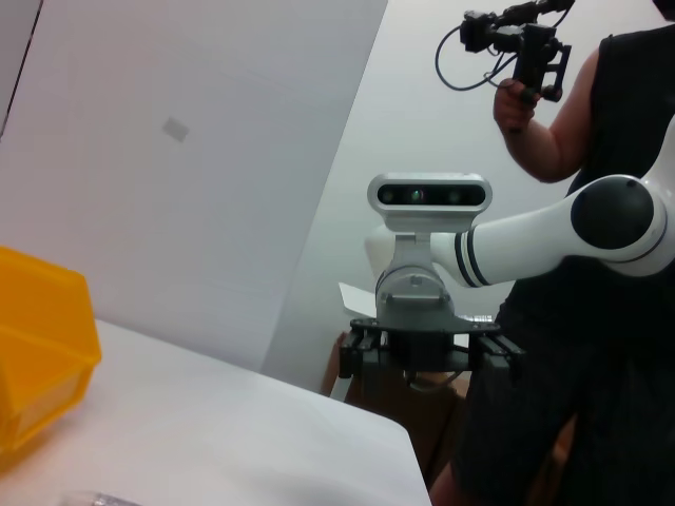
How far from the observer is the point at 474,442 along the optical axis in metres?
1.166

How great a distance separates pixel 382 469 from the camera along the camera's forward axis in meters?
0.655

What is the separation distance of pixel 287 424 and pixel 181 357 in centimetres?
17.2

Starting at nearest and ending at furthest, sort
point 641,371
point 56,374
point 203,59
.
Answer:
point 56,374
point 203,59
point 641,371

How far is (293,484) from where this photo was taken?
0.556 metres

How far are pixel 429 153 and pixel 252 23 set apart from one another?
1.940 meters

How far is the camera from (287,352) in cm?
273.9

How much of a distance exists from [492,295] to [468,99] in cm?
84.6

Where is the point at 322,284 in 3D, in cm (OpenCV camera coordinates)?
(-3.5, 12.0, 269.4)

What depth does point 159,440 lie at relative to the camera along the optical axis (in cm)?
55.2

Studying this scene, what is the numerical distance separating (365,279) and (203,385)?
6.615 ft

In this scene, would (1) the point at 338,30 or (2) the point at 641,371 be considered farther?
(2) the point at 641,371

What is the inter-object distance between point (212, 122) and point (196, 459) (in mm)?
425

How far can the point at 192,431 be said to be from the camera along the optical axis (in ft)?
1.931

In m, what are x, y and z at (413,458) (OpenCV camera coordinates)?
(0.092, 0.225, 0.717)

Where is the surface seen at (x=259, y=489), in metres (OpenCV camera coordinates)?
(-0.058, 0.191, 0.528)

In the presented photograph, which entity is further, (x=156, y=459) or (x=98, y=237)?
(x=98, y=237)

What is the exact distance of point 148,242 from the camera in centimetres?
81.6

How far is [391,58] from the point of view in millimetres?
2576

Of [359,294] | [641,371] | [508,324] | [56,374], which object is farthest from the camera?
[359,294]

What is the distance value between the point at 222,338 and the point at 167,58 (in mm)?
357

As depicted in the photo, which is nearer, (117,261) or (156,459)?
(156,459)

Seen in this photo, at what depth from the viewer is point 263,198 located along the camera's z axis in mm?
818
